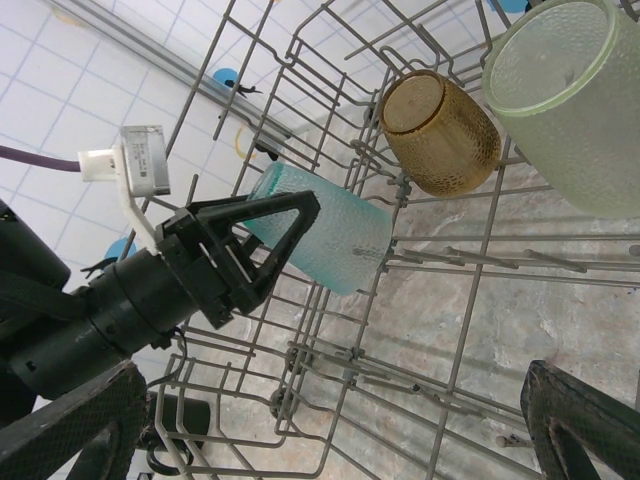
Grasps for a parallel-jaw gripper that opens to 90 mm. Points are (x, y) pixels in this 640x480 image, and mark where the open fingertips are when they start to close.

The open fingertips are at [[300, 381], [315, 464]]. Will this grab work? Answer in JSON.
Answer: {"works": true}

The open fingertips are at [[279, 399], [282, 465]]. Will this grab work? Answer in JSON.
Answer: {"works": false, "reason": "misses"}

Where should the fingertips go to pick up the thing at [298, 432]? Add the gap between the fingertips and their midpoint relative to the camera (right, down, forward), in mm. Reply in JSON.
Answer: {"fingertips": [[293, 442], [315, 421]], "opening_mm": 35, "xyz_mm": [-18, 180, 366]}

